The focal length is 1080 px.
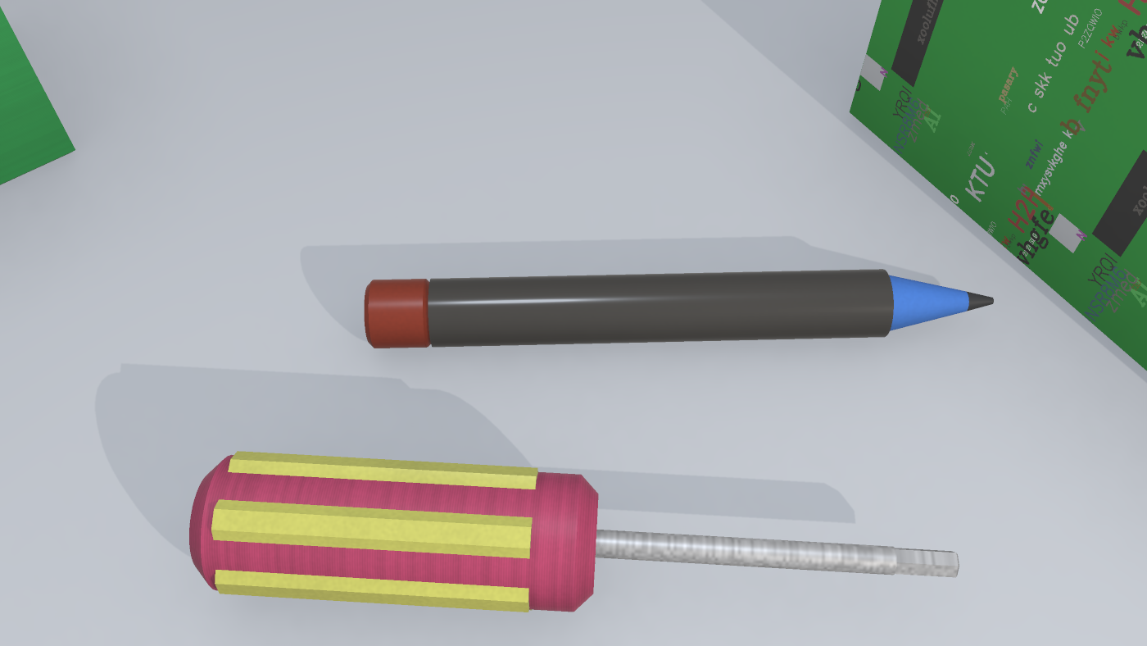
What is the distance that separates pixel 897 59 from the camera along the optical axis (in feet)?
0.749

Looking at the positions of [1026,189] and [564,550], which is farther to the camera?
[1026,189]

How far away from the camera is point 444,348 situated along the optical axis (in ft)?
0.698

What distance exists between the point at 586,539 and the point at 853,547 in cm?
4.4

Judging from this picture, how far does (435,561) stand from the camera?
0.167 meters

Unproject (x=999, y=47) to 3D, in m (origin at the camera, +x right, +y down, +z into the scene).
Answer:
(0.080, -0.052, 0.204)

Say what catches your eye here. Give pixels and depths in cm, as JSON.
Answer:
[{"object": "marker", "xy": [652, 307], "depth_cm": 20.4}]

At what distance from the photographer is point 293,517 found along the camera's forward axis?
16.7 centimetres

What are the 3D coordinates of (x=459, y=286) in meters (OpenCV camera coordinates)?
(-0.022, -0.007, 0.205)

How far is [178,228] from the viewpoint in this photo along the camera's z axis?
0.230m

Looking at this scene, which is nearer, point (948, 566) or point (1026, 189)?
point (948, 566)

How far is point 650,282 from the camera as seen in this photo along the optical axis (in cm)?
20.6

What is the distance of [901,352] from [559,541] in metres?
0.086

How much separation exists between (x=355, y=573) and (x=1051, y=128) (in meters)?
0.148

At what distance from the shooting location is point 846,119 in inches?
9.84

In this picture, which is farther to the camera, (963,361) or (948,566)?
(963,361)

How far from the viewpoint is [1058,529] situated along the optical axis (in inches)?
7.53

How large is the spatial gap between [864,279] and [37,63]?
0.653 ft
